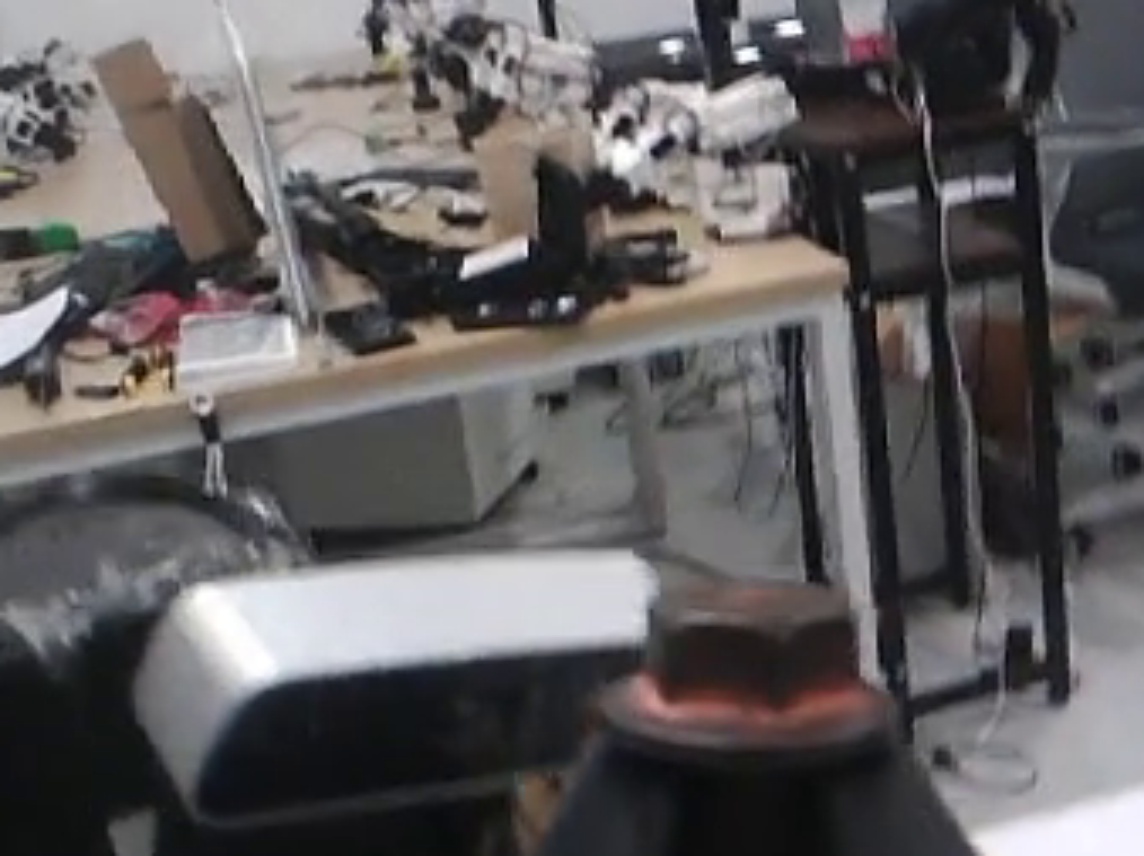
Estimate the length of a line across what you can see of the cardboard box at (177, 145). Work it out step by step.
Physical size ≈ 29.8 cm
Opposite edges: (128, 45), (232, 254)
Size in pixels = sqrt((232 - 128)^2 + (254 - 45)^2) = 233 px
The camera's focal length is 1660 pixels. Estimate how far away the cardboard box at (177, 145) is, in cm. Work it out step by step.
Distance = focal length * physical size / size in pixels = 1660 * 29.8 / 233 = 212.3 cm
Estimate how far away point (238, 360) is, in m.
1.79
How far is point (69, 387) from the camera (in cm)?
180.2
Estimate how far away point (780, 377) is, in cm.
356.9
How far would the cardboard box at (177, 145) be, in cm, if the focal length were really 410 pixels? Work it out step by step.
Distance = focal length * physical size / size in pixels = 410 * 29.8 / 233 = 52.4 cm
